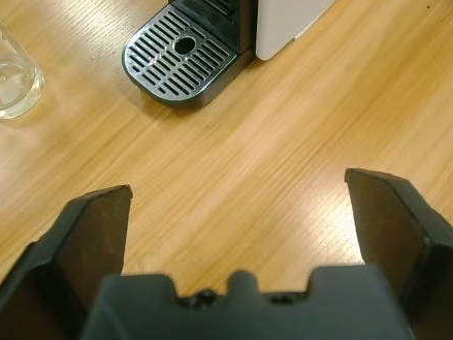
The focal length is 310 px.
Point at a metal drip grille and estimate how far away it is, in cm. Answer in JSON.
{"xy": [171, 57], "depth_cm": 25.9}
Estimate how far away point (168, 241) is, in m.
0.25
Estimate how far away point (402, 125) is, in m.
0.27
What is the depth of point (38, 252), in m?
0.08
